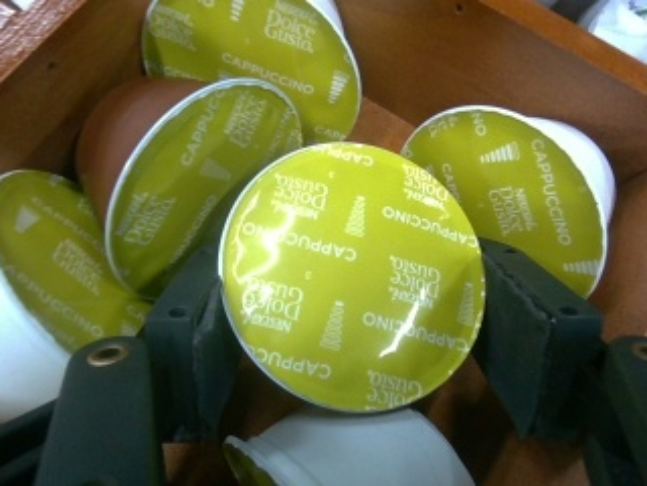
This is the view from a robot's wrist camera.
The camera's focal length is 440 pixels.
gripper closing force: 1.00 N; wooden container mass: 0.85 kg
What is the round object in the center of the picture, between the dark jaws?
A cappuccino coffee capsule.

From this vantage point, how far off is the coffee capsule at (352, 274)? Roughly is fine.
Roughly 73 millimetres from the viewpoint.

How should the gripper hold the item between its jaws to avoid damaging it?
Gently, by the rim, without piercing the foil.

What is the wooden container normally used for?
It is used for holding and storing small items.

So how far away from us is point (528, 177) in this picture? Roughly is fine.
Looks like 91 millimetres.

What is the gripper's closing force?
The gripper's closing force is 1.00 N.

Say the depth of point (140, 160). Roughly is fine.
It's about 79 millimetres away.

distance from camera to point (7, 152)? Roughly is fine.
About 83 millimetres from the camera.

